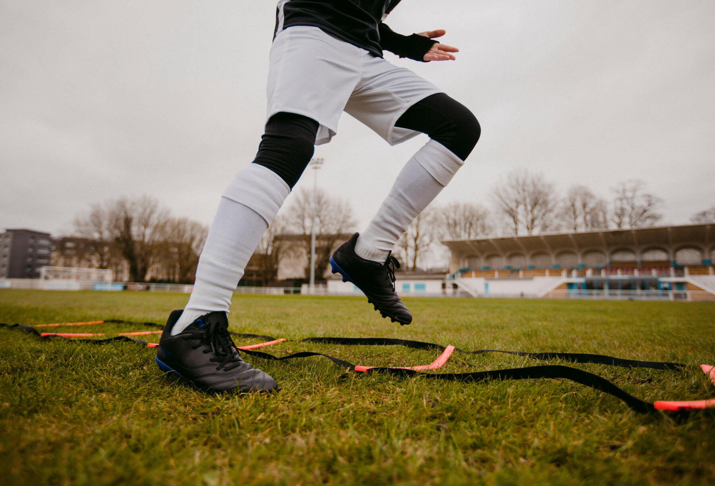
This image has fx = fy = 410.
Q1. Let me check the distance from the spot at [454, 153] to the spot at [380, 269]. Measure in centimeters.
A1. 35.4 centimeters

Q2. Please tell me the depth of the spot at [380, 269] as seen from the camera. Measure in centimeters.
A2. 110.0 centimeters

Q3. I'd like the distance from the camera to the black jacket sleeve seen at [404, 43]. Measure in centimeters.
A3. 126.4 centimeters

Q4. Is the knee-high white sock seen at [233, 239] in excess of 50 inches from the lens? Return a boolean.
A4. false

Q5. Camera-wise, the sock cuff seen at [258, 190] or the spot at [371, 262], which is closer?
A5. the sock cuff seen at [258, 190]

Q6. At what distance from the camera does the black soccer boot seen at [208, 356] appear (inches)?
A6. 32.1 inches

